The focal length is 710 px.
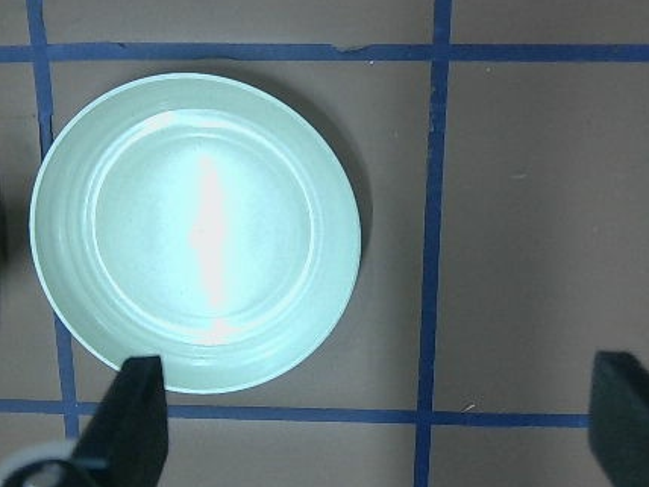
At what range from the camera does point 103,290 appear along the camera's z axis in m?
0.453

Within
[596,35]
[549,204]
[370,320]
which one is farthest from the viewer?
[370,320]

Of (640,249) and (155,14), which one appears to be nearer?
(155,14)

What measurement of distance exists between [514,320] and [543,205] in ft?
0.253

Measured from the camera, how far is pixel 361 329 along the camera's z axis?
1.523 feet

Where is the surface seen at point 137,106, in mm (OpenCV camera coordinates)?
(-109, -80, 410)

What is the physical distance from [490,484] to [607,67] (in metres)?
0.285

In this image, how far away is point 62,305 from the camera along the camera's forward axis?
441 millimetres

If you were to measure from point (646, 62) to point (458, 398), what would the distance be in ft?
0.785

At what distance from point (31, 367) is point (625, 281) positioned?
0.392m

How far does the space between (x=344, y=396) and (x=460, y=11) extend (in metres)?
0.256

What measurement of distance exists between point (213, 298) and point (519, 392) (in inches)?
8.23

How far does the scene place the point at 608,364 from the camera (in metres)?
0.139

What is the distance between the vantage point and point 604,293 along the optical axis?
17.67 inches

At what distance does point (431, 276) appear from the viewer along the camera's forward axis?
0.451 m

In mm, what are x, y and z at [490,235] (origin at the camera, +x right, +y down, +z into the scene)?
(103, -5, 441)

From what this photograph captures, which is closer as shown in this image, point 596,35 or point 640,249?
point 596,35

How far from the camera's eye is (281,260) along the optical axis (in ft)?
1.461

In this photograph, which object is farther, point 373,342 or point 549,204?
point 373,342

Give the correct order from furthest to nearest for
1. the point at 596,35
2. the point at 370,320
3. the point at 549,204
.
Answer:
the point at 370,320 → the point at 549,204 → the point at 596,35

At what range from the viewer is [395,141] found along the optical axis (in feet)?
1.399

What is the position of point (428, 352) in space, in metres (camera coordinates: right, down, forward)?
(0.067, 0.071, 0.467)

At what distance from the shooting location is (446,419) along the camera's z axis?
48.1 cm
